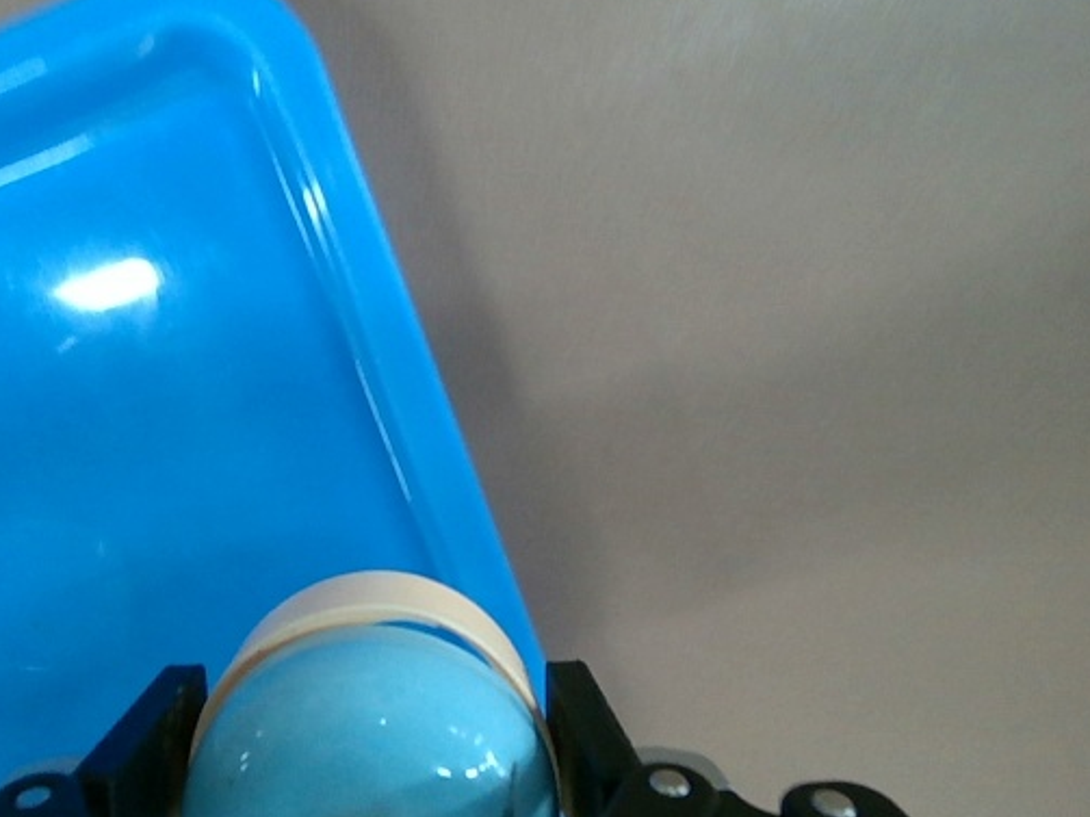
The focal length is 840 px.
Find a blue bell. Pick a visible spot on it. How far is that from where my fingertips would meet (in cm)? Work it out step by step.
Where the fingertips would meet: at (374, 692), depth ~ 16.4 cm
Blue bell: at (369, 731), depth ~ 11.7 cm
Ahead = object depth - fingertip depth = 11.7 - 16.4 = -4.7 cm
Right of the fingertips ~ 0.2 cm
Down from the fingertips ~ -1.2 cm
Straight-line distance = sqrt(ahead**2 + right**2 + down**2) = sqrt((-4.7)**2 + 0.2**2 + (-1.2)**2) = 4.9 cm
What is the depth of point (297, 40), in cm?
19.5
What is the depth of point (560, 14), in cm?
21.9
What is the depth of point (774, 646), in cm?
25.4
